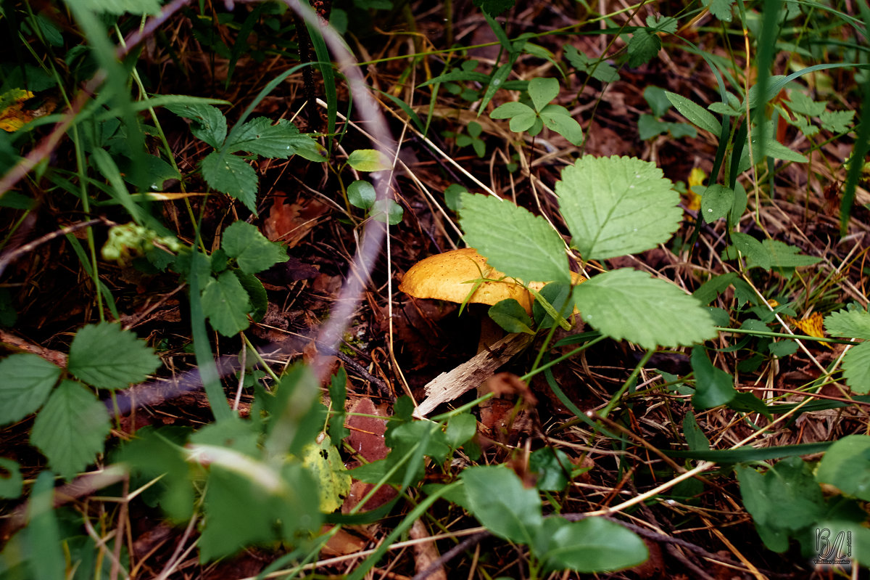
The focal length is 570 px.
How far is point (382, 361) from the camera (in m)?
0.30
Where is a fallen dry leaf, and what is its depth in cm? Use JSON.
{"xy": [292, 219], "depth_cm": 33.3}
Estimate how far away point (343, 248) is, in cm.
33.3
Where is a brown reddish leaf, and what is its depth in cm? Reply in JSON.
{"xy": [368, 450], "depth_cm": 25.7}
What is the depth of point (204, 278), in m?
0.23
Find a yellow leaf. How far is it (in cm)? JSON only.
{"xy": [327, 474], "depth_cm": 22.8}
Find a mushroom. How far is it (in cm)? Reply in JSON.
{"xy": [460, 289], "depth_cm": 26.1}
